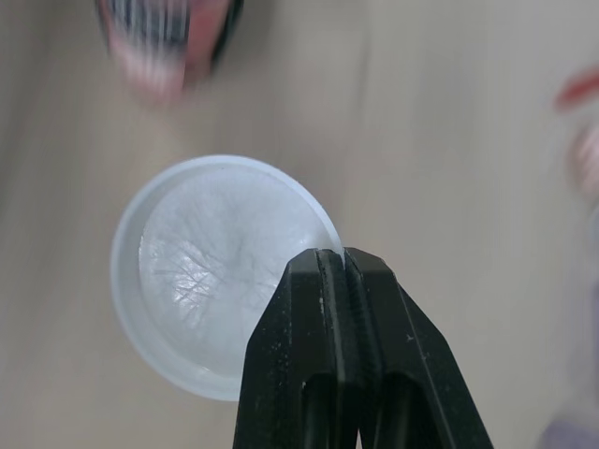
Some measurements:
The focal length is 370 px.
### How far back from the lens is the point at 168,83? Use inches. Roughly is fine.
8 inches

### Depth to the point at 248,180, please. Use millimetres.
113 millimetres

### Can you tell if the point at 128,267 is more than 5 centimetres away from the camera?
Yes

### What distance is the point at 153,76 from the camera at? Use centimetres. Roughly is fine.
20 centimetres

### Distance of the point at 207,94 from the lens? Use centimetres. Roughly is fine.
21 centimetres

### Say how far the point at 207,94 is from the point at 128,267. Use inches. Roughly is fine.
5 inches

